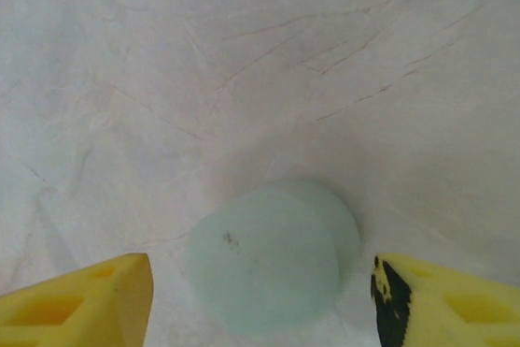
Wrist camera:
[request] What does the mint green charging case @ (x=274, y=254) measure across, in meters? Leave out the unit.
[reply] 0.039
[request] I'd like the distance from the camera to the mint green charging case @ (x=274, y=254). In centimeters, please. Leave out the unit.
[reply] 10.3
